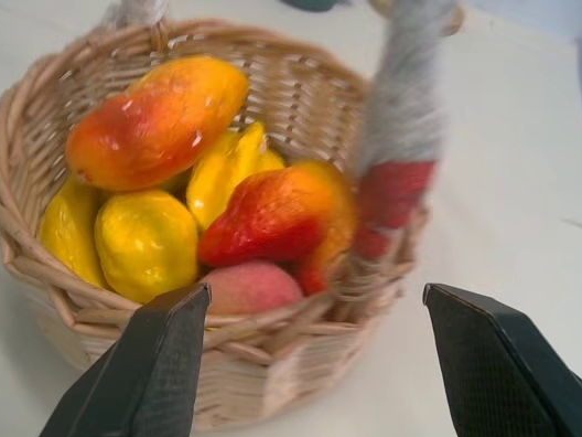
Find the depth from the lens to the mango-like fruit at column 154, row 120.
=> The camera is 0.204 meters from the mango-like fruit at column 154, row 120.
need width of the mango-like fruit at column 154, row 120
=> I'd estimate 0.051 meters.
